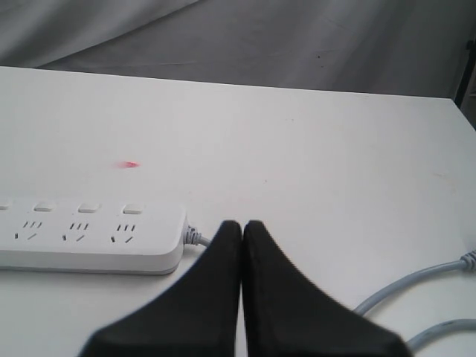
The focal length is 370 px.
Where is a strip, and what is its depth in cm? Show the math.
Pixel: (89, 234)
Edge pixels: (94, 272), (96, 202)
Apparent span = √((96 − 94)² + (272 − 202)²) = 70 px
Real span ≈ 6.4 cm
Distance from the camera = focal length × real span ÷ apparent span = 370 × 6.4 ÷ 70 = 33.8 cm
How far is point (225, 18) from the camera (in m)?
1.12
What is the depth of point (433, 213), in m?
0.40
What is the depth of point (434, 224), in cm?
38.6
